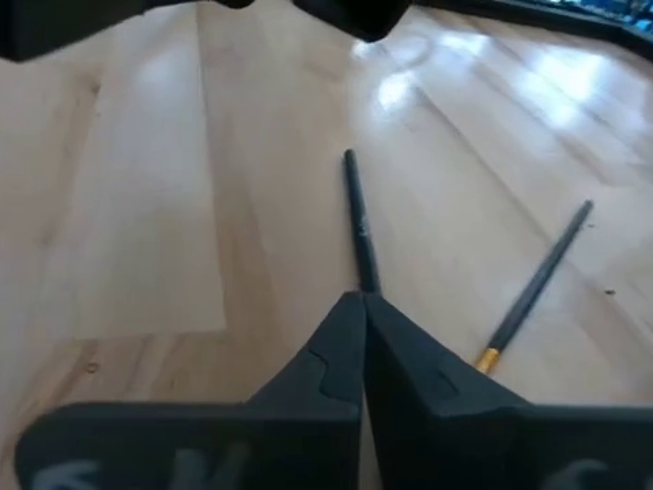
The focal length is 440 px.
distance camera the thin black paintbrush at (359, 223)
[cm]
The depth is 16.3 centimeters.

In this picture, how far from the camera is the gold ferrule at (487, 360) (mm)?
Roughly 130 millimeters from the viewpoint.

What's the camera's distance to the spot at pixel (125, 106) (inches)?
That's 7.5 inches.

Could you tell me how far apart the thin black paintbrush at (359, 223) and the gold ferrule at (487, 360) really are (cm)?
Close to 6.4 centimeters.

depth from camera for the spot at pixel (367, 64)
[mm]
About 296 millimeters from the camera.

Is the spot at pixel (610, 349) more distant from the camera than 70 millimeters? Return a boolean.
True

